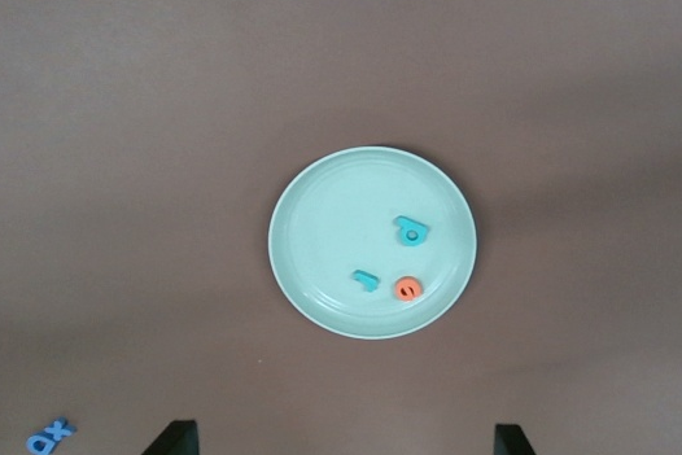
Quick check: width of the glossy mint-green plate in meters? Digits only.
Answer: 0.197
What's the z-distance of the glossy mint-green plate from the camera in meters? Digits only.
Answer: 0.495
